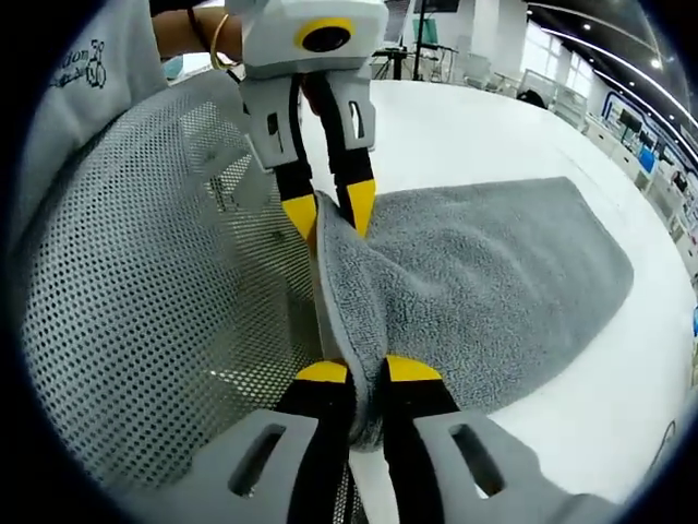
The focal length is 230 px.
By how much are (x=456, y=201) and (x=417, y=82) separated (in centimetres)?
67.7

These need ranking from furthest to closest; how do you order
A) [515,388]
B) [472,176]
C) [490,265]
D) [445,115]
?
[445,115], [472,176], [490,265], [515,388]

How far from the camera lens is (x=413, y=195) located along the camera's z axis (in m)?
0.205

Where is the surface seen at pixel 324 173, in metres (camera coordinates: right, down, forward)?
(-0.040, -0.089, 0.242)

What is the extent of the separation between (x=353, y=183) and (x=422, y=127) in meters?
0.267

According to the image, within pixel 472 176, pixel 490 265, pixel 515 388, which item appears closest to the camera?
pixel 515 388

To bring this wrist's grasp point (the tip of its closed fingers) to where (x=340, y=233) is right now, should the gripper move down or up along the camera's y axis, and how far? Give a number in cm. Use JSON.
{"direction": "up", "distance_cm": 6.8}

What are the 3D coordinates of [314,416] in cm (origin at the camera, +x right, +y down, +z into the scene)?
(-1.4, 5.1, 5.8)

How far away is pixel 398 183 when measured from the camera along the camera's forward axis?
0.228 meters

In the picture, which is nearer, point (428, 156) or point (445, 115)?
point (428, 156)

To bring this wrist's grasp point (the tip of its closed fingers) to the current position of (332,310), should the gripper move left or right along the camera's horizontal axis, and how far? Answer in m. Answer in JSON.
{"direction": "left", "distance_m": 0.025}

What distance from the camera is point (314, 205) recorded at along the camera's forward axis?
13.9 centimetres

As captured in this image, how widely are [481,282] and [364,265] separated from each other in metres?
0.081

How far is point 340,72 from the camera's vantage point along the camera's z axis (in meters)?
0.112

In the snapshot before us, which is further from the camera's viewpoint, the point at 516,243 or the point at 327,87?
the point at 516,243

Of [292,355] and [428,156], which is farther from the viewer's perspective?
[428,156]

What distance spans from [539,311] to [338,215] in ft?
0.527

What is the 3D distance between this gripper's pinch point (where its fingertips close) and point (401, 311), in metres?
0.026

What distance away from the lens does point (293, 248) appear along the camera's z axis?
0.176 metres

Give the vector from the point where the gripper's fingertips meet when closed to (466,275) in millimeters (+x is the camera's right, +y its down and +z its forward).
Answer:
(60, -41, 18)

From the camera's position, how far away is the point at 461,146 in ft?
0.954

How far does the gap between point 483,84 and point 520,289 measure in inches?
142.60

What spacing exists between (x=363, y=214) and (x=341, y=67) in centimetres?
9.9

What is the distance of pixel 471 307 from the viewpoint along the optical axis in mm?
131

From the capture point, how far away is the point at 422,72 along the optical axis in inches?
69.54

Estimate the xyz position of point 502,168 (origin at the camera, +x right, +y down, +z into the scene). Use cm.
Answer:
(19.4, -11.8, 26.0)

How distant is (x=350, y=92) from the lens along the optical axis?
0.401ft
